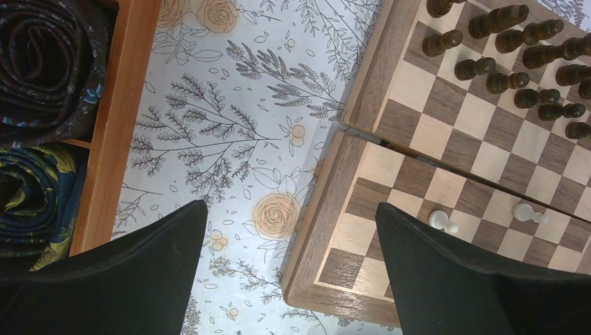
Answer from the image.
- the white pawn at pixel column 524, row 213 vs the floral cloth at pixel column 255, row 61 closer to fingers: floral cloth
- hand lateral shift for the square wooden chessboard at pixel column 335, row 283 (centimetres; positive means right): 3.3
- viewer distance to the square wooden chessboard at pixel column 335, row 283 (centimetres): 24.2
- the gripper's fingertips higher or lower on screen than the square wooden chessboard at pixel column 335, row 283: higher
